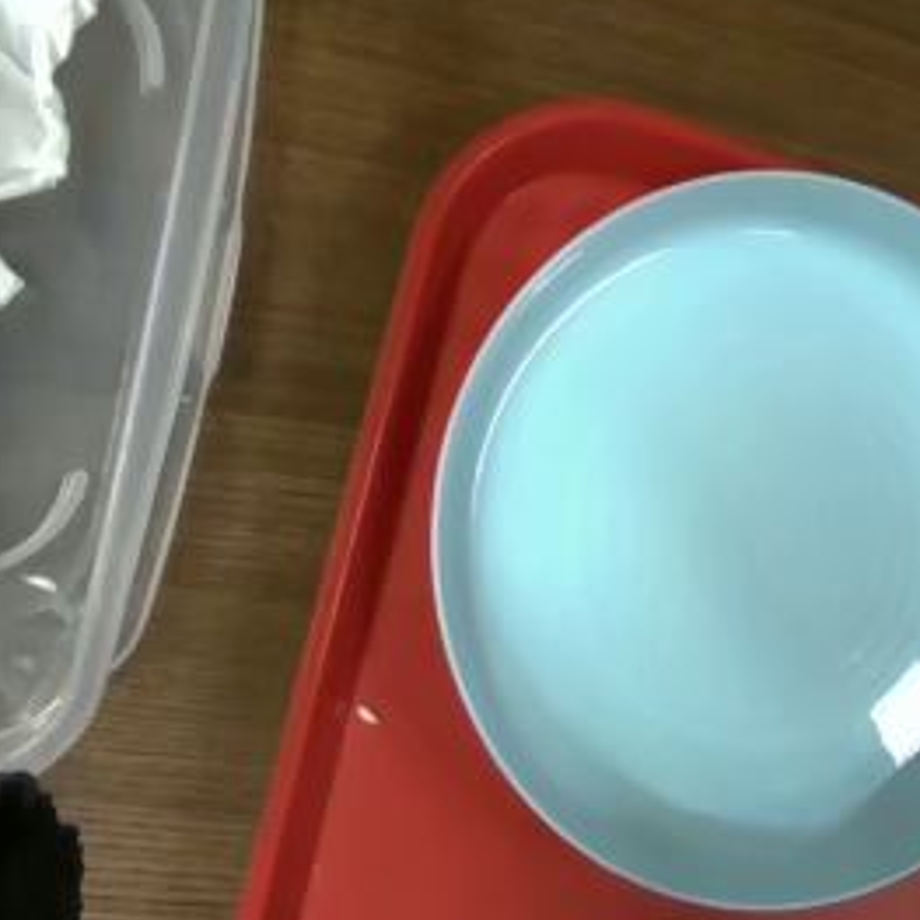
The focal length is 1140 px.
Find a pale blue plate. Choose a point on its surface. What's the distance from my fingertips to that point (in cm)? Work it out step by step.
Where the fingertips would meet: pixel (606, 835), depth ≈ 9.5 cm
Pale blue plate: pixel (767, 540), depth ≈ 30.3 cm
Ahead = object depth − fingertip depth = 30.3 − 9.5 = 20.8 cm
Right of the fingertips ≈ 4.1 cm
Down from the fingertips ≈ -0.5 cm
Straight-line distance = √(ahead² + right² + down²) = √(20.8² + 4.1² + (-0.5)²) = 21.2 cm
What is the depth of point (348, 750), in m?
0.272
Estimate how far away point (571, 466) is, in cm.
28.8
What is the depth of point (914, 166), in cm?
32.9
